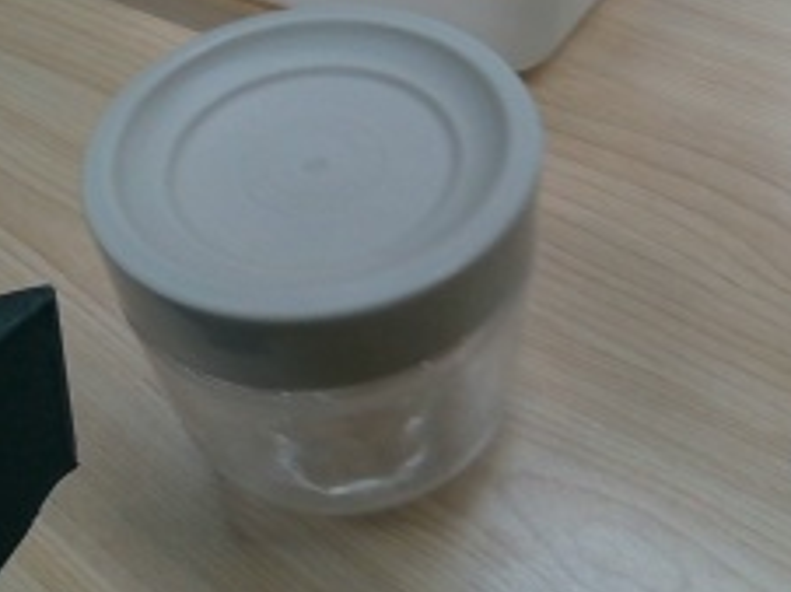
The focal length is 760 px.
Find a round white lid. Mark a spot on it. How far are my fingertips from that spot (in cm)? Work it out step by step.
Where the fingertips would meet: at (426, 313), depth ~ 11.2 cm
Round white lid: at (313, 162), depth ~ 13.5 cm
Ahead = object depth - fingertip depth = 13.5 - 11.2 = 2.3 cm
Right of the fingertips ~ -1.8 cm
Down from the fingertips ~ -2.5 cm
Straight-line distance = sqrt(ahead**2 + right**2 + down**2) = sqrt(2.3**2 + (-1.8)**2 + (-2.5)**2) = 3.8 cm
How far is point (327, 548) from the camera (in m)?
0.171
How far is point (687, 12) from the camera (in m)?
0.290
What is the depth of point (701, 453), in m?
0.179
